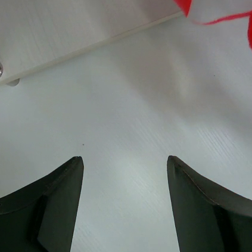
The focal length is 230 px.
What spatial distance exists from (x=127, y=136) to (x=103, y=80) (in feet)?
0.332

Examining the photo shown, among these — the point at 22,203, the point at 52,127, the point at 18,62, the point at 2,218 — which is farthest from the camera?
the point at 52,127

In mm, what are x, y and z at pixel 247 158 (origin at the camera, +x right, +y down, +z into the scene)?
(211, 56, 404)

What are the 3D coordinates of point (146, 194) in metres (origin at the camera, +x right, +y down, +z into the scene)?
(0.034, 0.116, 0.393)

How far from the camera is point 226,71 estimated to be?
1.320 feet

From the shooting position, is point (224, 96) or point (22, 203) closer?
point (22, 203)

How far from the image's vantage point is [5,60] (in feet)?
1.036

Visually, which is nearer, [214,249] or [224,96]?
[214,249]

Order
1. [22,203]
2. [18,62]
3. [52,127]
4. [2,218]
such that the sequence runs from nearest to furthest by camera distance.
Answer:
[2,218] < [22,203] < [18,62] < [52,127]

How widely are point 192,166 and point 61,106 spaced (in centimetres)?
24.2

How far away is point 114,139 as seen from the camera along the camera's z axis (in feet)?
1.278

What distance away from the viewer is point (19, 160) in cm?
37.9

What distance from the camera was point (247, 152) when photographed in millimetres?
405

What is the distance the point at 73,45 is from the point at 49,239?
0.943 feet

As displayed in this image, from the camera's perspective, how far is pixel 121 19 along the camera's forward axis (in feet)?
1.077

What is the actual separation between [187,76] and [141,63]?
81 millimetres

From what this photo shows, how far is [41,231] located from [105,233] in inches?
13.52

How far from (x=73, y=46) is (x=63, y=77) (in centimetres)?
7.4

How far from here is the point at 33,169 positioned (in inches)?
14.98

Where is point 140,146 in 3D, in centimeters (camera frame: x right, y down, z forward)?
(2.4, 3.4, 39.2)

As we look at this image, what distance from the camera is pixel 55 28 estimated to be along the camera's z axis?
1.055 ft

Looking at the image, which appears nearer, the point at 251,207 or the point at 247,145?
the point at 251,207

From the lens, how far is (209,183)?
9.5 centimetres
